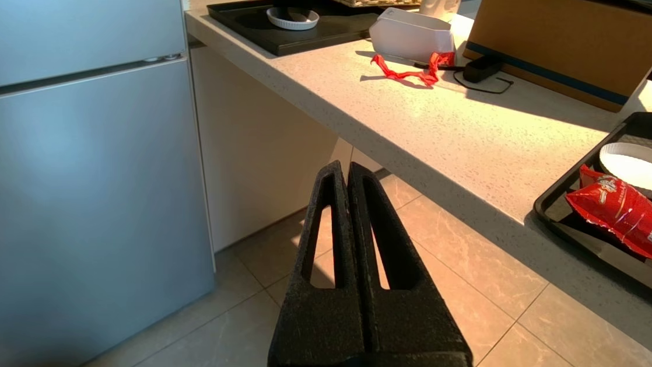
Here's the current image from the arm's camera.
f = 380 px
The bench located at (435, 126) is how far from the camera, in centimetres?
Around 50.2 centimetres
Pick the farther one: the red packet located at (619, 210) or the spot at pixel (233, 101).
The spot at pixel (233, 101)
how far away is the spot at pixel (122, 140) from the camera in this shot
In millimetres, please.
Around 711 millimetres
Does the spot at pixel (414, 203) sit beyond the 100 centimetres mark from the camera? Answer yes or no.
Yes
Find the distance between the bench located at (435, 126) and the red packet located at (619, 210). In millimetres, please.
Around 226 millimetres
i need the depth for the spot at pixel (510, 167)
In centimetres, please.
Around 45.0 centimetres
